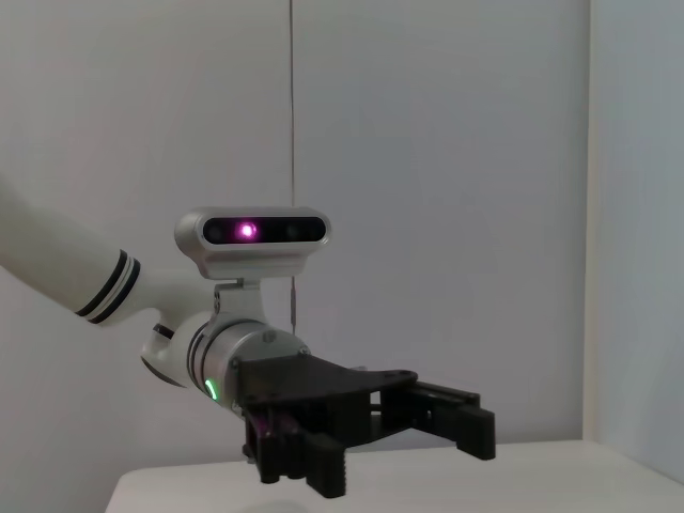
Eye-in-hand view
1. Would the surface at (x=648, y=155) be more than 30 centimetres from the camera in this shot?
yes
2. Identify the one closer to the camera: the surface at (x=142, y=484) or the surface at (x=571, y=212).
the surface at (x=142, y=484)
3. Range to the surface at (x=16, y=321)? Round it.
about 68 centimetres
